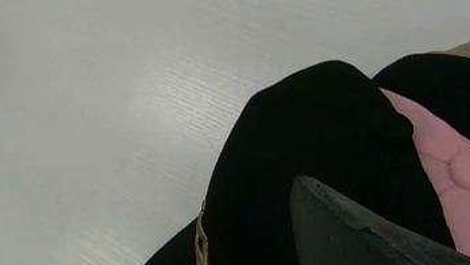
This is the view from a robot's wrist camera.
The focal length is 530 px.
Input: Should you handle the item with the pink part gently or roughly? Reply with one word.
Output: Gently
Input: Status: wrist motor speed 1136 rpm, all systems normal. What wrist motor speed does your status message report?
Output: 1136 rpm
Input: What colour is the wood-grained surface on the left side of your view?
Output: The surface is a pale greyish white.
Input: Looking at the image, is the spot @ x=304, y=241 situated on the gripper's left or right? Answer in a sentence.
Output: To grasp the spot @ x=304, y=241, the jaws have to slide right.
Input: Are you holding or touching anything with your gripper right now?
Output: Your gripper finger overlaps the black item in view, but it isn't clear whether you are touching or holding it.
